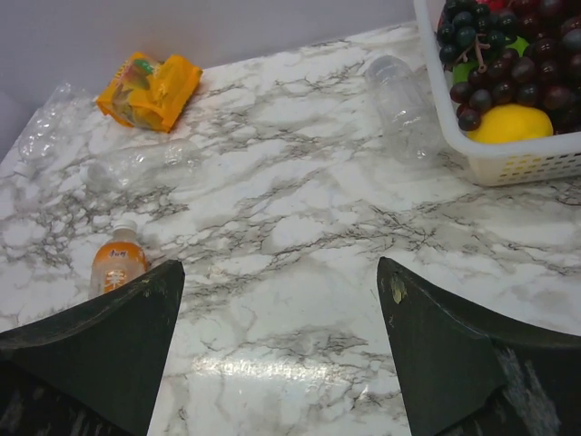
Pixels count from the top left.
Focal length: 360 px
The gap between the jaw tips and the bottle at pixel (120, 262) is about 34cm.
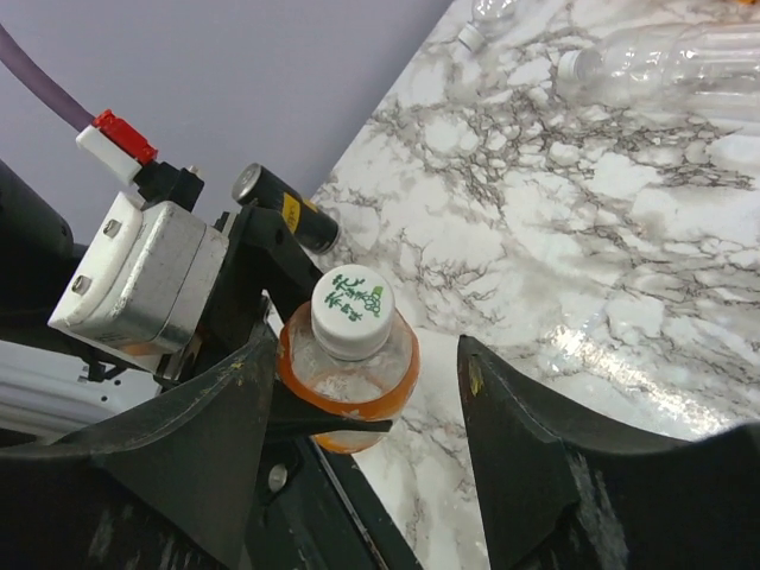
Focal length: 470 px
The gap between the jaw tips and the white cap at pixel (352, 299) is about 2cm.
